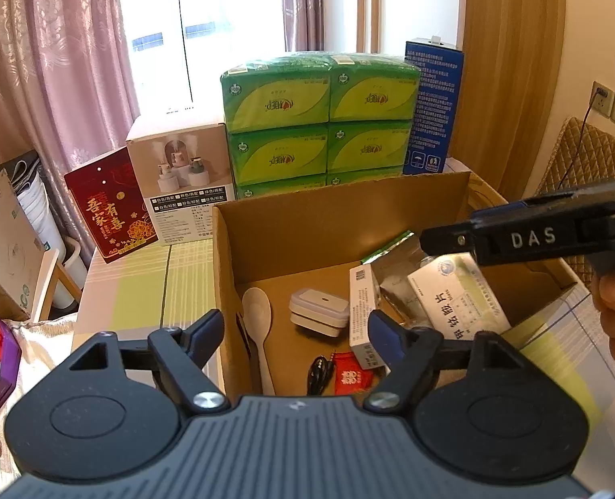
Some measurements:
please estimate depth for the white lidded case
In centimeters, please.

29.5 cm

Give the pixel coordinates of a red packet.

(351, 378)

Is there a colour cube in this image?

nope

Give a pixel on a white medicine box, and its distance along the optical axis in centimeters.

(459, 300), 27.6 cm

